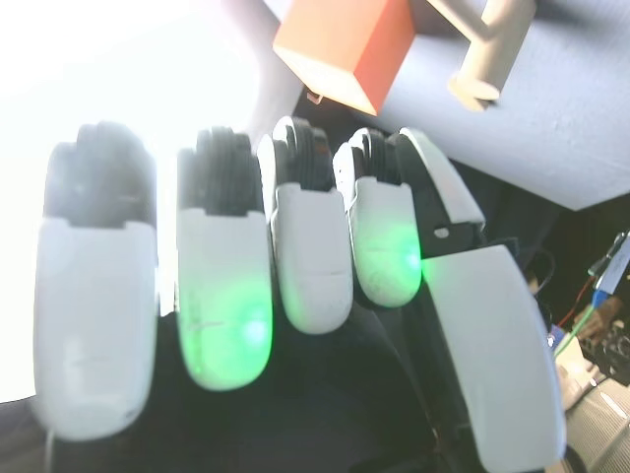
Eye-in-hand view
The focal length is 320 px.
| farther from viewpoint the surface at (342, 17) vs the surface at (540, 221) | surface at (540, 221) |
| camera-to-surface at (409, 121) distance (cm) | 64.6 |
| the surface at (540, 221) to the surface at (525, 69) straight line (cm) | 81.1 |
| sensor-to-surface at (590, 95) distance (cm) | 29.6 |
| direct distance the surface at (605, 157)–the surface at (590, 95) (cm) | 14.1 |
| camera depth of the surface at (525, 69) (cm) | 31.2 |
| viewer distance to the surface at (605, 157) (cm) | 38.6 |
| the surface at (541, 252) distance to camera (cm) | 99.1 |
